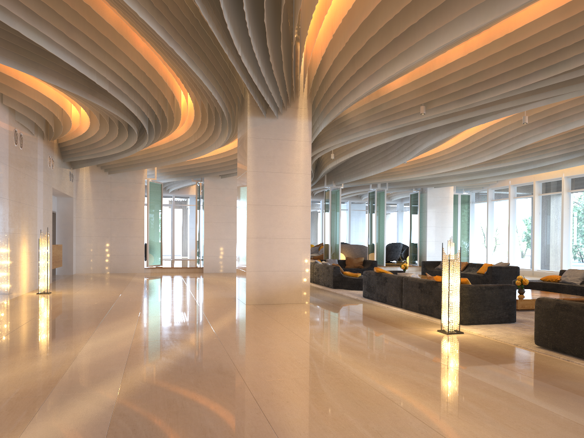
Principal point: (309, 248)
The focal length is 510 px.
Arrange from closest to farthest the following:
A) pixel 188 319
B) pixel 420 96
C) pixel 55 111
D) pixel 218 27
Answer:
1. pixel 218 27
2. pixel 188 319
3. pixel 420 96
4. pixel 55 111

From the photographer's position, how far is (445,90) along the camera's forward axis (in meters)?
8.45

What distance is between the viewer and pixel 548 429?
10.7 ft

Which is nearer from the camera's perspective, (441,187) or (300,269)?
(300,269)

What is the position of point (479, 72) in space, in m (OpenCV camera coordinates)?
(2.60, -2.70, 7.76)

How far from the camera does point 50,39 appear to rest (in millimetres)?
6231

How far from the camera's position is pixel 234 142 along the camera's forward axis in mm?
14780

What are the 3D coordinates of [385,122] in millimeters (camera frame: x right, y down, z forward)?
(1545, -2537, 10242)

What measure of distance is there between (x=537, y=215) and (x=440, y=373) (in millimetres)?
15892

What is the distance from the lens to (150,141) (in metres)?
12.5

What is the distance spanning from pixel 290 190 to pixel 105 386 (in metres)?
6.13

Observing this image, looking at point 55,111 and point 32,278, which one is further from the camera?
point 32,278

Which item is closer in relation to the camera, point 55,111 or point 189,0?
point 189,0

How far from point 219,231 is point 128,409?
1548 centimetres

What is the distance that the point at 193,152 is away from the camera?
13.9 meters

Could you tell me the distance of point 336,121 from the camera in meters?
11.4

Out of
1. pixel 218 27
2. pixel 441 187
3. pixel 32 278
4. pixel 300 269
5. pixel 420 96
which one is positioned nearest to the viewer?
pixel 218 27

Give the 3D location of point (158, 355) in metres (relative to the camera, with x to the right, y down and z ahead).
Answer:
(-1.57, 1.11, 5.26)

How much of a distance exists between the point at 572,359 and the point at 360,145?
28.4 ft

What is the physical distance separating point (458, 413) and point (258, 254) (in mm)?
6384

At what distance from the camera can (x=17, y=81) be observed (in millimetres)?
9015

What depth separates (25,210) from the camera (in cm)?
1100

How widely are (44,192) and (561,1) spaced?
12.0 metres
